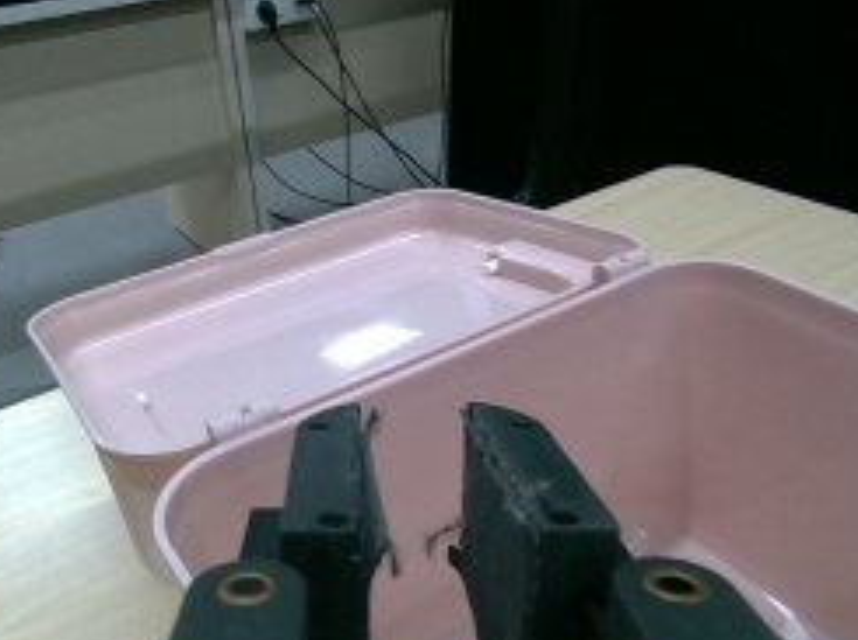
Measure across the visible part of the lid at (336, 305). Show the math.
Physical size ≈ 22.2 cm
Opposite edges: (68, 395), (583, 224)
Size in pixels = √((583 − 68)² + (395 − 224)²) = 543 px
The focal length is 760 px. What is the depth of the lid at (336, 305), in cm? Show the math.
Distance = focal length × physical size / size in pixels = 760 × 22.2 / 543 = 31.1 cm
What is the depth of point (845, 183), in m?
1.054
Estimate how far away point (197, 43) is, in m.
1.445
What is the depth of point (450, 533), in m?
0.271
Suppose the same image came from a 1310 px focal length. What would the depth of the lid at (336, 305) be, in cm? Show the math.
Distance = focal length × physical size / size in pixels = 1310 × 22.2 / 543 = 53.6 cm
